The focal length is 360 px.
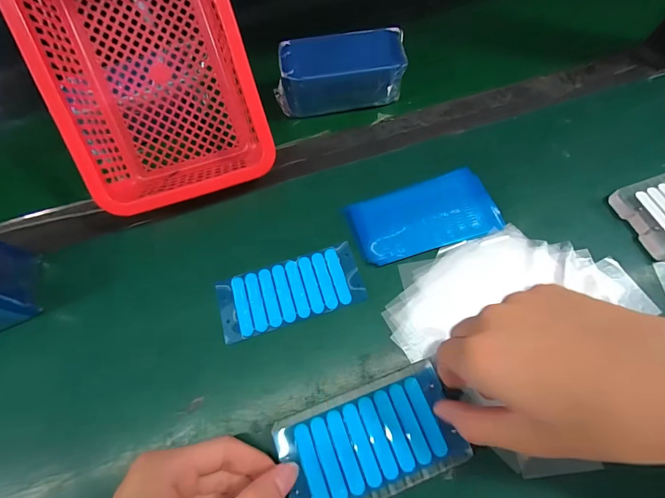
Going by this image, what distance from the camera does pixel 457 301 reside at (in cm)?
28.7

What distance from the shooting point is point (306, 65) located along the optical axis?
0.342 metres

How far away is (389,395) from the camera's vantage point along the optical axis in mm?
255

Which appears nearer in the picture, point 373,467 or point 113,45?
point 373,467

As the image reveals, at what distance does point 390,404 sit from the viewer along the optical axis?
0.828 feet

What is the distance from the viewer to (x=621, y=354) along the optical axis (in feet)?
0.512

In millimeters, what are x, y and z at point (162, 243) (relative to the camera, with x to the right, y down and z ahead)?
(-158, -5, 333)

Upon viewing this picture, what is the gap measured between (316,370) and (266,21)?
69.3cm

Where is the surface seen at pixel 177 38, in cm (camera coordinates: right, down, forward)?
(-14.3, -19.5, 32.5)

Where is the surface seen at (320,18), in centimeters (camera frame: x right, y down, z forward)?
(-2.3, -47.2, 71.3)

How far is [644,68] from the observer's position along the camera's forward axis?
38.1 centimetres

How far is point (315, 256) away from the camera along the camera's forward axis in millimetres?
309

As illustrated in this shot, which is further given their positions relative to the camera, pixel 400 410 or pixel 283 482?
pixel 400 410

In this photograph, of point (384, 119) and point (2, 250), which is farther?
point (384, 119)

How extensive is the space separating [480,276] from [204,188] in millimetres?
247

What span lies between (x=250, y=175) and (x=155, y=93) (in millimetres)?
124

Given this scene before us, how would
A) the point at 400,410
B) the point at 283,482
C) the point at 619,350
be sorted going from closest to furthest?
the point at 619,350 < the point at 283,482 < the point at 400,410

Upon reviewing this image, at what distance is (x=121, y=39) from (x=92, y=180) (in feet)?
0.441

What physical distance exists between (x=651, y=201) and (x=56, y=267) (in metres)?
0.524

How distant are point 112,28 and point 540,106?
1.367 feet

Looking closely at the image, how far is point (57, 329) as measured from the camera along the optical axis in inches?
11.60

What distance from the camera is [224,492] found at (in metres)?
0.230

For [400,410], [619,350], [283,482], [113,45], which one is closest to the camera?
[619,350]
